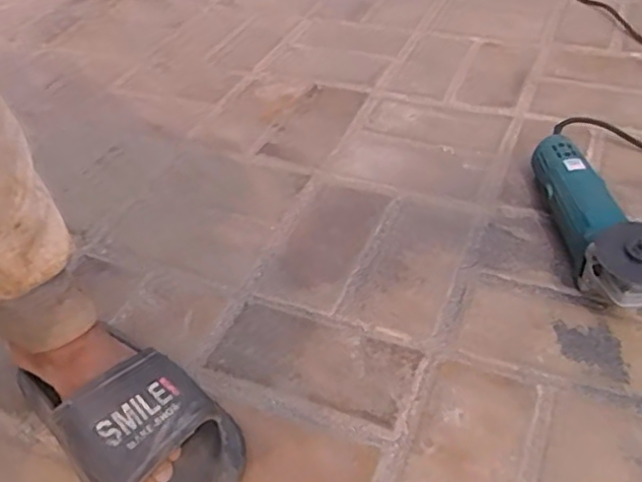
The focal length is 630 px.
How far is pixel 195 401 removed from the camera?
520 mm

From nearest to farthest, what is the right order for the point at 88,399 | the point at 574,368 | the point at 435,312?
1. the point at 88,399
2. the point at 574,368
3. the point at 435,312

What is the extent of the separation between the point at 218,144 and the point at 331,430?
0.473m

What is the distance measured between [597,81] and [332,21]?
46.9 cm

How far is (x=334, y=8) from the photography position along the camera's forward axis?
1.156 m

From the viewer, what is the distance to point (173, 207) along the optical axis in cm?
78.9

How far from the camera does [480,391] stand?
546 millimetres

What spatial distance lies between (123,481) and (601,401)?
0.401 m

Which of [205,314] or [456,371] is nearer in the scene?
[456,371]

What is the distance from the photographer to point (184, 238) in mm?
746

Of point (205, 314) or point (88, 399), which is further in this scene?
point (205, 314)

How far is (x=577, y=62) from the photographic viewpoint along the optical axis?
0.943 m

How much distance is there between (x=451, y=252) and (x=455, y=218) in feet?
0.177

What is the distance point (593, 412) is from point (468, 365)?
4.48 inches

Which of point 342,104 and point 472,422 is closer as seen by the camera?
point 472,422

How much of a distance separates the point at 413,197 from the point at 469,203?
0.228 feet

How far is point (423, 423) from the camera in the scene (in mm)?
532

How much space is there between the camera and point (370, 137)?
0.862 metres

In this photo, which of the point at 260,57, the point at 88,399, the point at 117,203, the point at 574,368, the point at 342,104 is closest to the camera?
the point at 88,399

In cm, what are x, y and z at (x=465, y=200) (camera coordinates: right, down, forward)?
(17.1, -4.8, 73.6)

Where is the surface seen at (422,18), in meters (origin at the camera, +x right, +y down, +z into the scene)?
(0.179, -0.389, 1.099)

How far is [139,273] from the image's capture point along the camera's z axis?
0.698 m

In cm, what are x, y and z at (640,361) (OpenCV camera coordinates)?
(29.2, 11.0, 55.4)
